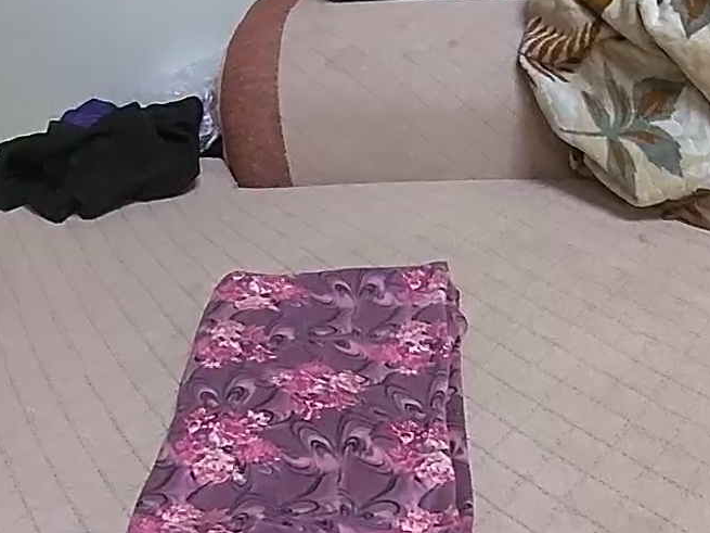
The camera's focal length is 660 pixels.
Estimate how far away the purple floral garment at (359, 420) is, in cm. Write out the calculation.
Real span ≈ 21.6 cm
Edges: (173, 422), (465, 419)
Span in pixels = √((465 − 173)² + (422 − 419)²) = 292 px
Depth = focal length × real span ÷ span in pixels = 660 × 21.6 ÷ 292 = 48.8 cm
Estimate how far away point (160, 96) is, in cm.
103.3
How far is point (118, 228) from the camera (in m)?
0.793
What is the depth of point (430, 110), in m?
0.792
